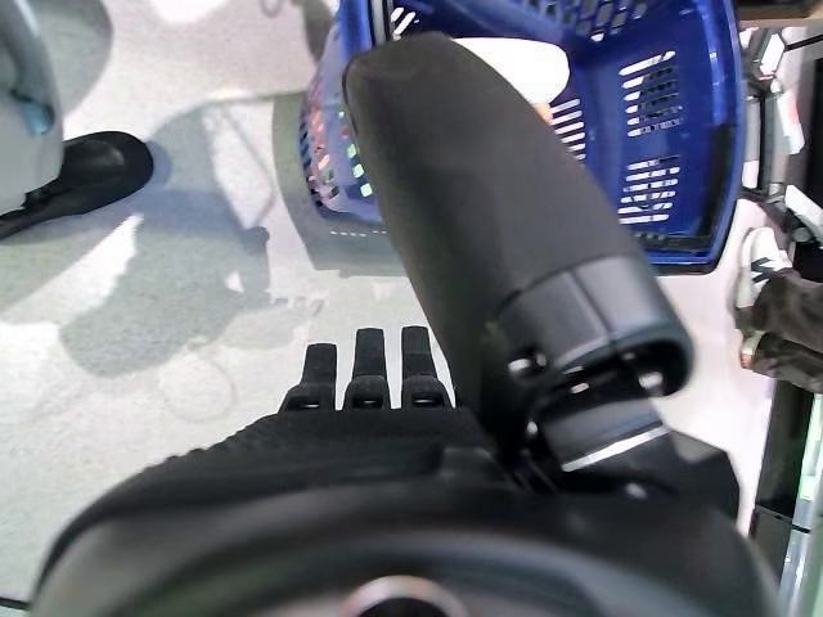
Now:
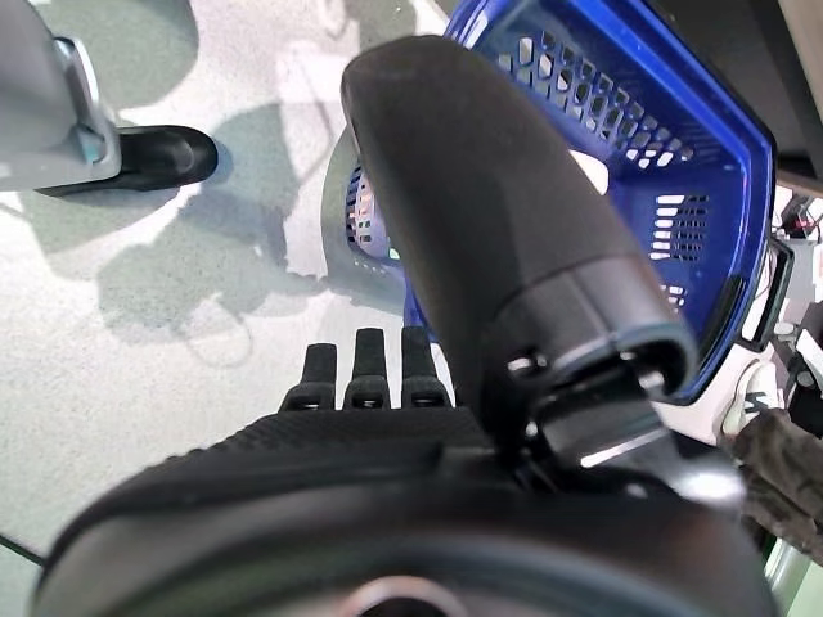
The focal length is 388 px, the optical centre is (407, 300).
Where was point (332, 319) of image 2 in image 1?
[323, 297]
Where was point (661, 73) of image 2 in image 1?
out of view
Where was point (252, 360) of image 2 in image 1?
[257, 360]
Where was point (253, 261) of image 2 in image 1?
[225, 257]
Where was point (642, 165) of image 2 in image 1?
[597, 38]
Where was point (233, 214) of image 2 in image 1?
[188, 213]
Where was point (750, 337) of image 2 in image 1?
[753, 185]
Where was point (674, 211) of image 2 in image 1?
[640, 80]
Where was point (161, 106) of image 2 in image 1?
[74, 114]
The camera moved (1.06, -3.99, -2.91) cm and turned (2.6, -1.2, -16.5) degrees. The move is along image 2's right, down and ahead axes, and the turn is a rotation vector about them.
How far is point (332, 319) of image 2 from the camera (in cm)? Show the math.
In image 1: (323, 297)
Lens distortion: small
With the camera's turn undone = (323, 297) rotated by (-2.6, 1.2, 16.5) degrees = (333, 292)
Disparity in y = 292 − 319 = -27 px
Pixels from centre = 292 − 300 = -8 px
Depth = (focal length × move down − pixels from centre × move ahead) ÷ disparity = (388 × (-3.99) − (-8) × (-2.91)) ÷ (-27) = (-1548.12 − 23.28) ÷ (-27) = -1571.4 ÷ (-27) = 58.2 cm
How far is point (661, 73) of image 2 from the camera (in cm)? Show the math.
In image 1: out of view, so can't triangulate
Estimated depth ≈ 35.7 cm
